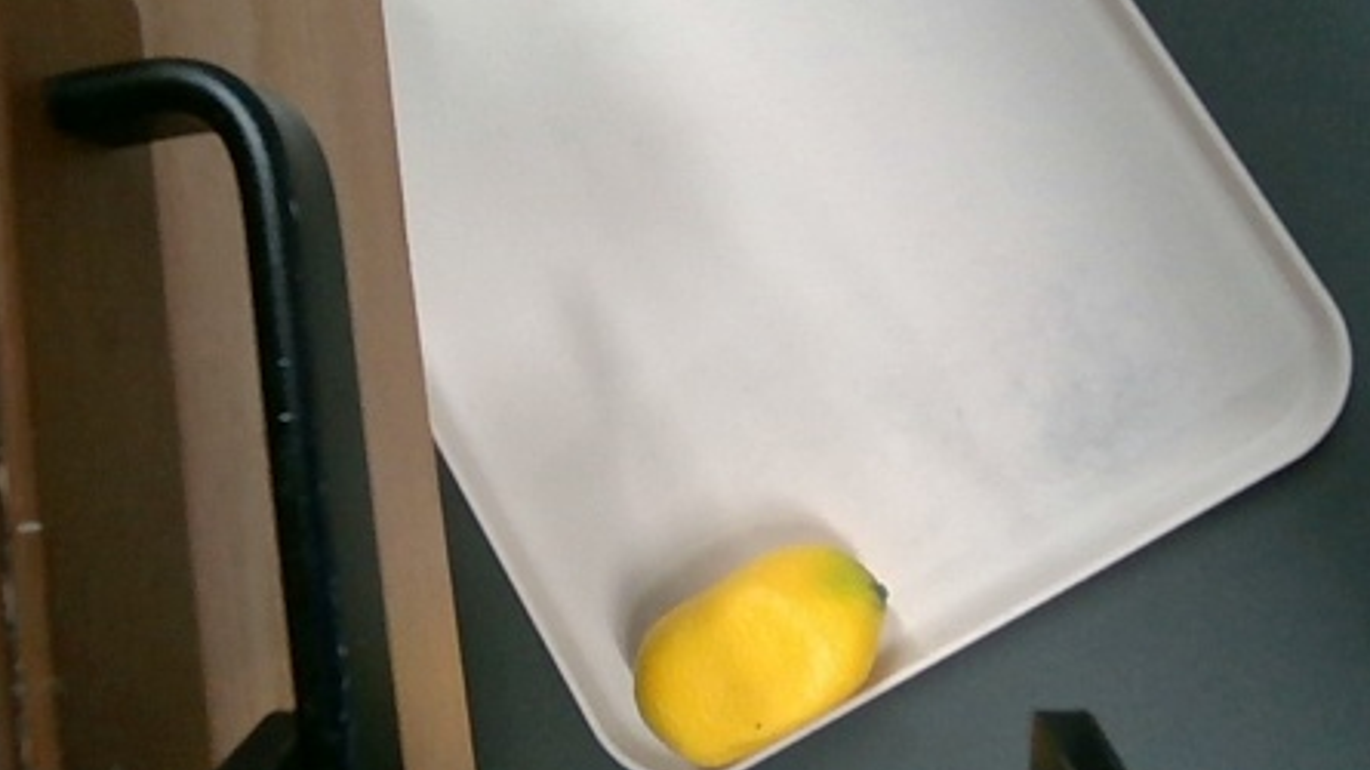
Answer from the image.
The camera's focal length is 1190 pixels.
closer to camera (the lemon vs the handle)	the handle
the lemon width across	5 cm
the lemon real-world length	8 cm
